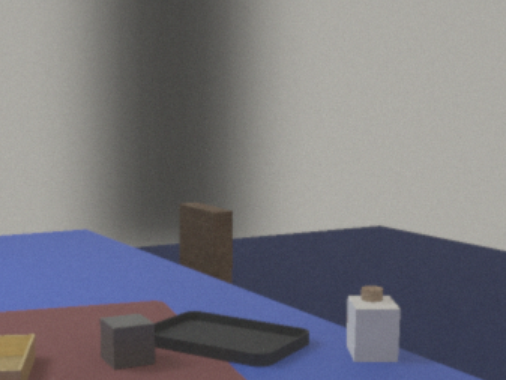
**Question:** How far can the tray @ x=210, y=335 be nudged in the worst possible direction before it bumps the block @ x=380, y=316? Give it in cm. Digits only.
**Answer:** 4.5

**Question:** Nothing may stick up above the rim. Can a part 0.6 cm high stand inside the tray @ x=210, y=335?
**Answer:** yes

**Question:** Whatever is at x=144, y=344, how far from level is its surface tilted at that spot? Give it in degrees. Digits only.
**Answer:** 90

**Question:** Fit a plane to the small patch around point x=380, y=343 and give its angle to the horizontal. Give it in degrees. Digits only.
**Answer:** 90

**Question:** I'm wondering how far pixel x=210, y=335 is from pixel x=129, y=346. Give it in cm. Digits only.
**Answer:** 14.6

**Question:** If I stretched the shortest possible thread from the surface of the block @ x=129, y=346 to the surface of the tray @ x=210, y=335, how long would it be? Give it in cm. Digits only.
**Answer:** 2.5

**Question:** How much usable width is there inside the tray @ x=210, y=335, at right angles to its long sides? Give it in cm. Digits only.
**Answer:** 11.7

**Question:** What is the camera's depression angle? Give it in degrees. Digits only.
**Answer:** 6

